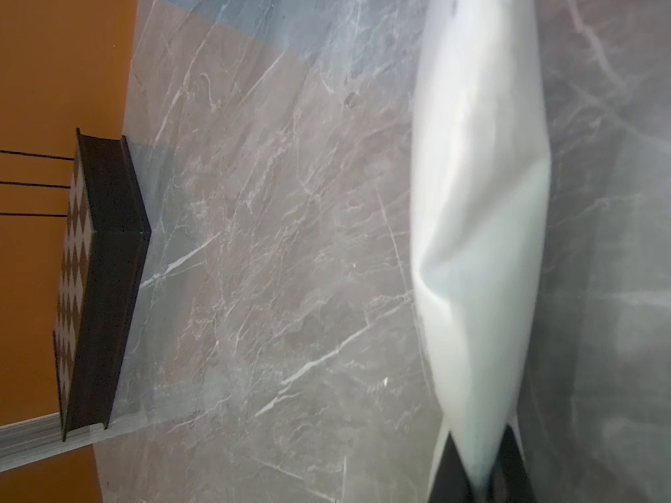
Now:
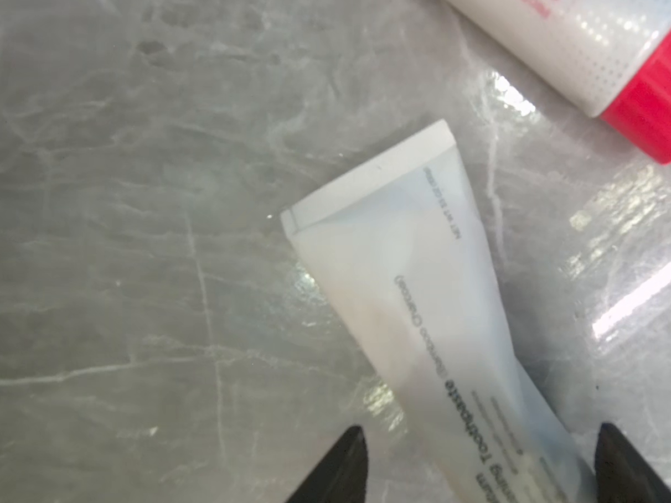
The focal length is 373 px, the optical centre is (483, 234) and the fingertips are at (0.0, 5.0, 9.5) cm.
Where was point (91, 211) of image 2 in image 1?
[338, 220]
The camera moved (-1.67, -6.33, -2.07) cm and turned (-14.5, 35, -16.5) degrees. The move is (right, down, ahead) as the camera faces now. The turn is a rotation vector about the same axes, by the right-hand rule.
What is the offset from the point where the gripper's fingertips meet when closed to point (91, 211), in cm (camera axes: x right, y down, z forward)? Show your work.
In image 1: (338, 220)
Lens distortion: small
Corrected for the turn = (338, 220) rotated by (14.5, -35, 16.5) degrees = (-66, -52)
Parallax in y = -52 - 211 = -263 px
Pixels from centre = -52 - 234 = -286 px
Depth = (focal length × move down - pixels from centre × move ahead) / parallax = (373 × (-6.33) - (-286) × (-2.07)) / (-263) = (-2361.09 - 592.02) / (-263) = -2953.11 / (-263) = 11.2 cm
Right of the camera = (x - centre x) × depth / focal length = (91 - 483) × 11.2 / 373 = -11.8 cm
Down from the camera = (y - centre y) × depth / focal length = (211 - 234) × 11.2 / 373 = -0.7 cm
From the fingertips = (right, down, depth) - fingertips = (-11.8, -0.7, 11.2) - (0.0, 5.0, 9.5) = (-11.8, -5.7, 1.7) cm
Between the fingers? no
